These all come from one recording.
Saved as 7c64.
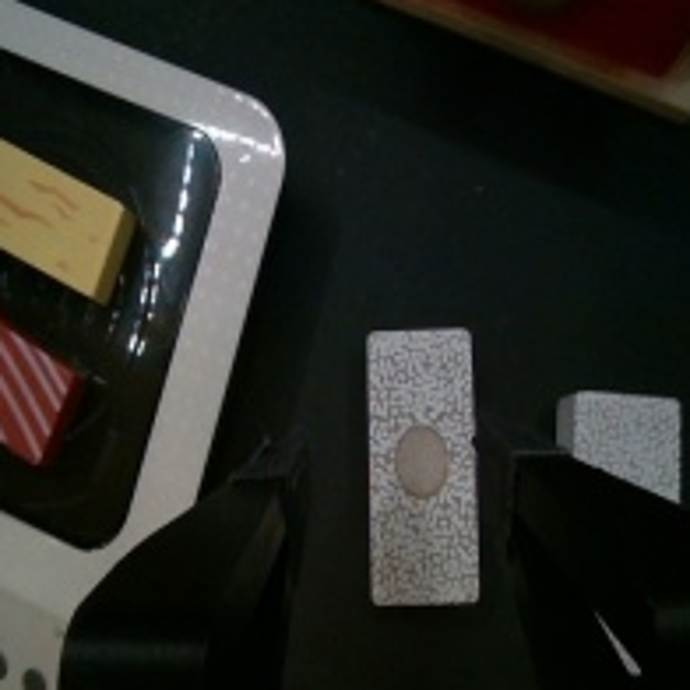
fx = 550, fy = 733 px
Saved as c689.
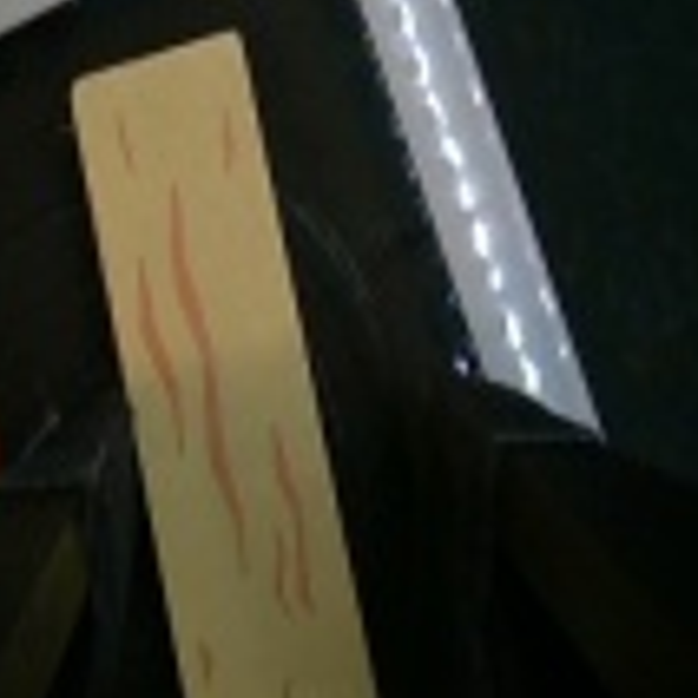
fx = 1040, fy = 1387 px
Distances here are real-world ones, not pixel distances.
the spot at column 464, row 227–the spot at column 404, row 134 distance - 1.4 centimeters
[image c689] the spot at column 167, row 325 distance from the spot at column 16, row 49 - 4.2 centimeters
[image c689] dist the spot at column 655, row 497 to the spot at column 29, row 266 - 9.3 centimeters
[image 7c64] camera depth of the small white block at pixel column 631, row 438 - 17.8 centimeters
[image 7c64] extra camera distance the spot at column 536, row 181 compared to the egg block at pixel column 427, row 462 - 4.1 centimeters
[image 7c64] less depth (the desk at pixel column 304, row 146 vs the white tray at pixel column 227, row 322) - the white tray
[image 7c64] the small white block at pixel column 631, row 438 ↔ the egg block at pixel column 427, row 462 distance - 7.0 centimeters
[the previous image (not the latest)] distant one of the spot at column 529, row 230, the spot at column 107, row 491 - the spot at column 529, row 230
